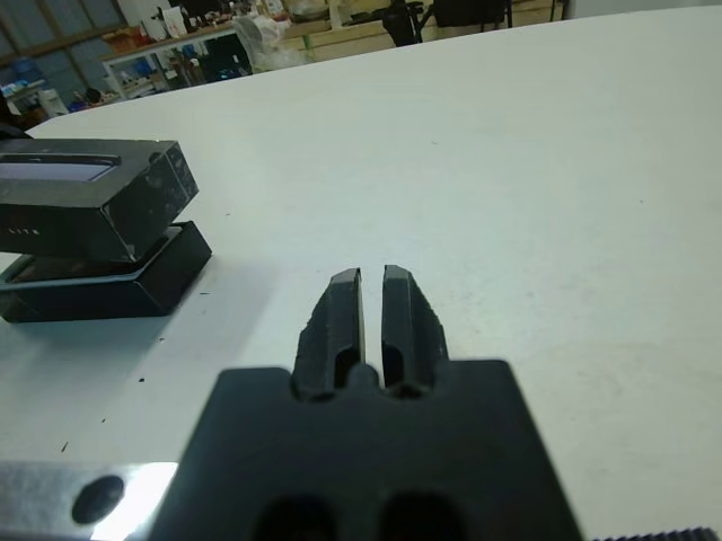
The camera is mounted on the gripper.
Q: Looking at this photo, what's the depth of the lid at (93, 197)?
A: 13 cm
Q: Looking at this photo, what's the depth of the spot at (246, 28)?
A: 224 cm
Q: Looking at this photo, what's the depth of the spot at (656, 402)?
A: 9 cm
